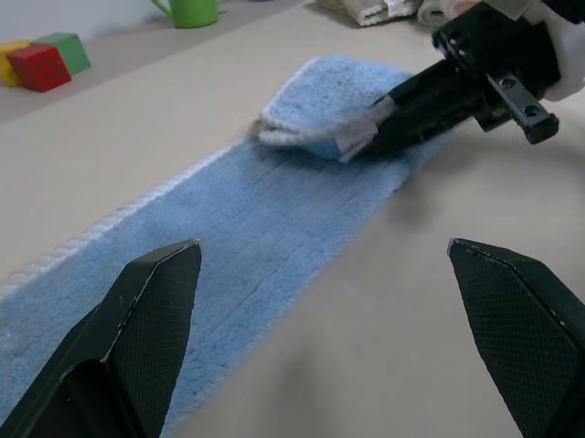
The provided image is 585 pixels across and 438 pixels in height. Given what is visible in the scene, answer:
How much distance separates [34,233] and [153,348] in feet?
0.638

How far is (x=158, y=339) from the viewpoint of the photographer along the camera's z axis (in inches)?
2.83

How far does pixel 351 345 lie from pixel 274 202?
97mm

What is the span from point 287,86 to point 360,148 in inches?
3.47

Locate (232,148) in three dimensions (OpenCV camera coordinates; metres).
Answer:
(-0.043, -0.054, 0.265)

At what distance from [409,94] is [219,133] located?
145mm

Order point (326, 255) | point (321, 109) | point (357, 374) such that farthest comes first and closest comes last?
1. point (321, 109)
2. point (326, 255)
3. point (357, 374)

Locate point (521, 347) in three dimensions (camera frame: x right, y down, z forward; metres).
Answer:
(0.046, 0.025, 0.071)

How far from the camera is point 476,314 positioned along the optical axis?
9.0cm

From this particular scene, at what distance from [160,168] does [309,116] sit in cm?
11.2

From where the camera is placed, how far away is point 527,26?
19.1 cm

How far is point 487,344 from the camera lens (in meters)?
0.084

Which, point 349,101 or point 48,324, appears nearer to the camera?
point 48,324

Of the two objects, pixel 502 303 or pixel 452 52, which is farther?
pixel 452 52

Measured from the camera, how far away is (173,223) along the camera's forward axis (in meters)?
0.205

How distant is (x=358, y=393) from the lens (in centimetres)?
13.2

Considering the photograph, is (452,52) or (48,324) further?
(452,52)

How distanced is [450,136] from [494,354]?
0.691ft

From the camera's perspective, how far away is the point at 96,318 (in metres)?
0.063

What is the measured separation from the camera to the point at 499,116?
0.710ft

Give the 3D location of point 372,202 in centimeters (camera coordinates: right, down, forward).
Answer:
(4.8, -1.1, 21.3)

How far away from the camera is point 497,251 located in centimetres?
8.5

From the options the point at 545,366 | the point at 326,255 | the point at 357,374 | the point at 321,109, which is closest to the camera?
the point at 545,366
